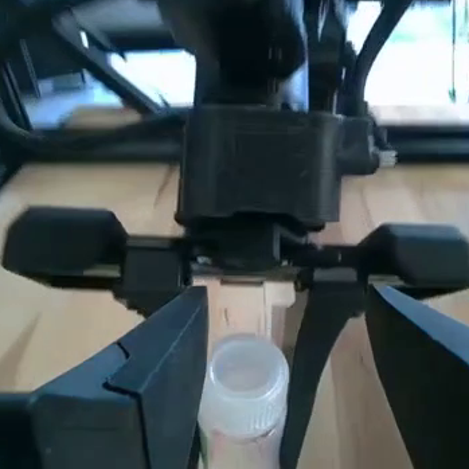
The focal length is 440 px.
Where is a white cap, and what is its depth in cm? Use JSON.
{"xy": [242, 406], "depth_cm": 13.8}
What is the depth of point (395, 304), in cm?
9.2
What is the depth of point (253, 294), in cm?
36.9
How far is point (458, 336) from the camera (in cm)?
7.6
